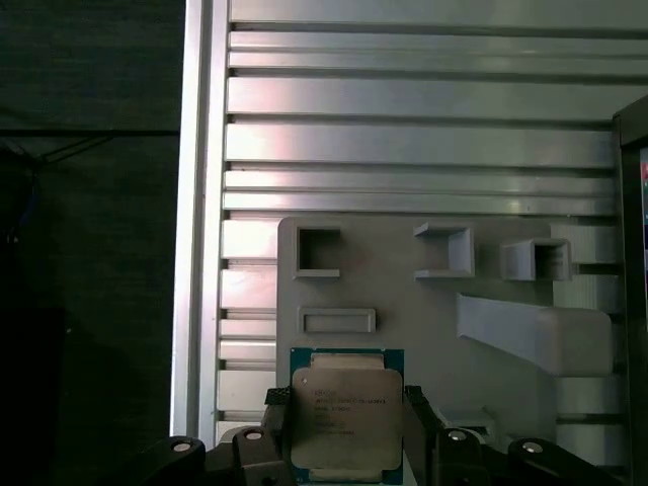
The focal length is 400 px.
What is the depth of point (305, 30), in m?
0.34
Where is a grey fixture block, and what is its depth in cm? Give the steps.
Pixel: (537, 258)
Endpoints: (500, 259), (570, 259)
Size in pixels = 570 - 500 = 70 px
True size ≈ 4.8 cm
Distance = focal length × true size / size in pixels = 400 × 4.8 / 70 = 27.4 cm
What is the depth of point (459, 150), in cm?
32.9
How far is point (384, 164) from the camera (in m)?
0.33
